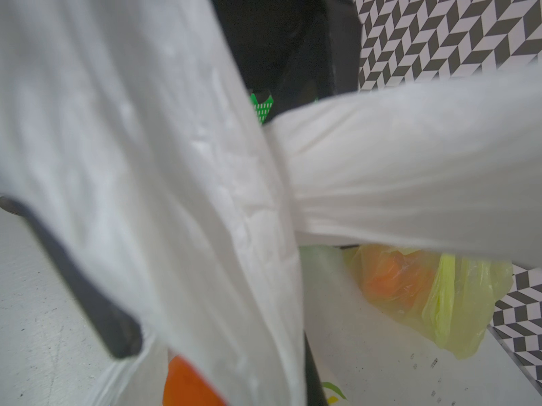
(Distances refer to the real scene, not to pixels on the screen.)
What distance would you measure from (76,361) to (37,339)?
0.05 metres

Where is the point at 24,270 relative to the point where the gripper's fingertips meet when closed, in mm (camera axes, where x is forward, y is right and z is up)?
(196, -313, -25)

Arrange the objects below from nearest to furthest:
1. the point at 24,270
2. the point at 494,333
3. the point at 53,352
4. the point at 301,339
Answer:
the point at 301,339 → the point at 53,352 → the point at 24,270 → the point at 494,333

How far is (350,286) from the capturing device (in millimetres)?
406

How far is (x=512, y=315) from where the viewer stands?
36.8 cm

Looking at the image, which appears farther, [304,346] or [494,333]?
[494,333]

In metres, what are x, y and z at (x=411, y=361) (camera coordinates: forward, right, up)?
(0.362, 0.233, -0.246)

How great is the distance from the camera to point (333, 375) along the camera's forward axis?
1.047 feet

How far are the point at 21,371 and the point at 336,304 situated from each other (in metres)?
0.40

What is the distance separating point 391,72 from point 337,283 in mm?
425

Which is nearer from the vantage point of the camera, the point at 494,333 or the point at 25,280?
the point at 25,280

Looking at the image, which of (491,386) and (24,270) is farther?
(491,386)

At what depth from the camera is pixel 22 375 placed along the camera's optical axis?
23.9 centimetres

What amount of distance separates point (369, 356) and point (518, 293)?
26.5cm

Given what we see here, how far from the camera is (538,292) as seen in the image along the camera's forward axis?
0.34 meters

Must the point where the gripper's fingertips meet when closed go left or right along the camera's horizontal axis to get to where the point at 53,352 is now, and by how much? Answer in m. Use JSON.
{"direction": "left", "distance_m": 0.248}

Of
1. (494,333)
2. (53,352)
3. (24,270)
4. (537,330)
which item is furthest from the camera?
(494,333)

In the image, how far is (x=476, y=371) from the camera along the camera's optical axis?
38.8cm

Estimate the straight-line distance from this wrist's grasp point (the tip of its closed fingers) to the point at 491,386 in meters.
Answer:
0.54

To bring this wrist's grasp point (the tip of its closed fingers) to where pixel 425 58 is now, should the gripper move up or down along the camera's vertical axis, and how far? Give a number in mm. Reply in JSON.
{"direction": "up", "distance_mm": 307}

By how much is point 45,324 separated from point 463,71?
692 millimetres

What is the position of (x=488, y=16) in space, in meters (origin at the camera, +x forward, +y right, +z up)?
(0.353, 0.333, 0.269)

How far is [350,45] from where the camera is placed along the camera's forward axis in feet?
0.26

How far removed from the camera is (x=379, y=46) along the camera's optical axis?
499 millimetres

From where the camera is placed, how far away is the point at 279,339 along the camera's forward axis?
0.06 m

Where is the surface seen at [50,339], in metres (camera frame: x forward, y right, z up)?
(0.259, -0.254, -0.146)

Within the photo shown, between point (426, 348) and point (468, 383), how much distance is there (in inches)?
3.48
